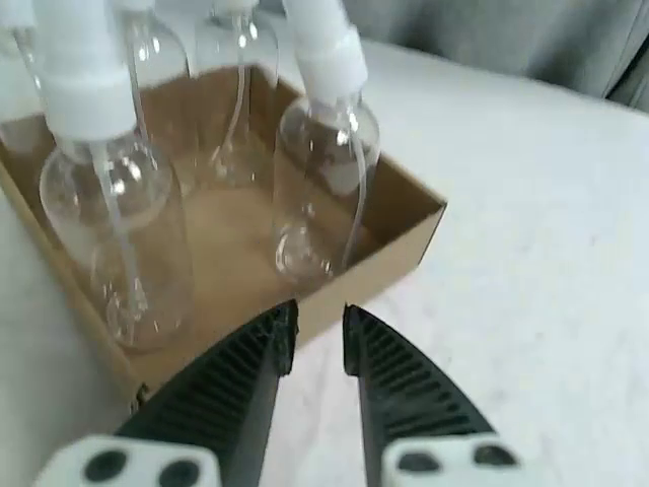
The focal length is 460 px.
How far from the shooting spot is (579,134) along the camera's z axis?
0.388 metres

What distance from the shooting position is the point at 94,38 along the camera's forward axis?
0.115 metres

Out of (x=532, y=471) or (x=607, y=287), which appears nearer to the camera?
(x=532, y=471)

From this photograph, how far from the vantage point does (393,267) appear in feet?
0.767

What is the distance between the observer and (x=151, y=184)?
15.5 centimetres

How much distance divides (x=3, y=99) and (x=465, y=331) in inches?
13.00

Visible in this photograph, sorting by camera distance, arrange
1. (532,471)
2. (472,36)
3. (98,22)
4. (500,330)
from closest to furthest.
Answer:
(532,471)
(98,22)
(500,330)
(472,36)

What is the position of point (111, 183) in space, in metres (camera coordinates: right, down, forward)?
(-0.070, -0.019, 0.144)

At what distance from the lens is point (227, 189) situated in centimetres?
28.1

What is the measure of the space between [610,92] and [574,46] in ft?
0.209

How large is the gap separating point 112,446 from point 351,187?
13.8cm

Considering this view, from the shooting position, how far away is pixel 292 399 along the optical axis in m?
0.202

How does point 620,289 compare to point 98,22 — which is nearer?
point 98,22

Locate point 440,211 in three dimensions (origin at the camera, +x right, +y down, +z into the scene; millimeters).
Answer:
(52, -16, 222)

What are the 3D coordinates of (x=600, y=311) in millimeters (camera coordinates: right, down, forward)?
(153, 39, 263)

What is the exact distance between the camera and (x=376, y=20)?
42.8 cm

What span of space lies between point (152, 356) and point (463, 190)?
0.221 metres

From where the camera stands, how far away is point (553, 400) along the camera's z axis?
22.2cm

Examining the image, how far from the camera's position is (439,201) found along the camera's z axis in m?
0.221

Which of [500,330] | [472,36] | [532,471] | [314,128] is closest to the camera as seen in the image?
[532,471]

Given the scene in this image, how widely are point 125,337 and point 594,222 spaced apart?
298 millimetres

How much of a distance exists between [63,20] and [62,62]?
10 mm

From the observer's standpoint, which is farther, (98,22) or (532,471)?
(98,22)
